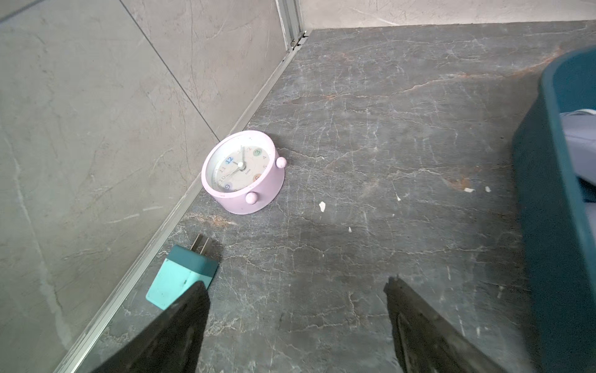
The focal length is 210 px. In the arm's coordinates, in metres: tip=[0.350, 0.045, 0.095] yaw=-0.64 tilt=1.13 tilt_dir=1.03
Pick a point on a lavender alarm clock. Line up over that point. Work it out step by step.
Lavender alarm clock: pixel (241, 171)
Spot straight below the gripper: (320, 316)
Gap right in the image ≈ -0.076 m
Gap up in the image ≈ 0.128 m
Image right, in the arm's axes = (cos(yaw), sin(yaw)) = (cos(-0.64), sin(-0.64)) = (0.802, -0.597)
Image up, in the arm's axes = (-sin(yaw), cos(yaw)) = (0.597, 0.802)
Move = gap right * image right + gap up * image up = -0.076 * (0.802, -0.597) + 0.128 * (0.597, 0.802) = (0.015, 0.148) m
Goal = tip + move = (0.350, 0.045) + (0.015, 0.148) = (0.365, 0.193) m
Length of the move = sqrt(0.015^2 + 0.148^2) = 0.149 m
Already lined up (within 0.02 m)? 0.149 >= 0.02, so no
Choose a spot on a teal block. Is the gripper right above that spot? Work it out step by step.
Teal block: pixel (181, 277)
Spot straight below the gripper: (320, 316)
Gap right in the image ≈ -0.115 m
Gap up in the image ≈ 0.027 m
Image right, in the arm's axes = (cos(yaw), sin(yaw)) = (cos(-0.64), sin(-0.64)) = (0.802, -0.597)
Image up, in the arm's axes = (-sin(yaw), cos(yaw)) = (0.597, 0.802)
Move = gap right * image right + gap up * image up = -0.115 * (0.802, -0.597) + 0.027 * (0.597, 0.802) = (-0.076, 0.090) m
Goal = tip + move = (0.350, 0.045) + (-0.076, 0.090) = (0.274, 0.135) m
Length of the move = sqrt((-0.076)^2 + 0.090^2) = 0.118 m
Lined up (within 0.02 m)? 0.118 >= 0.02, so no
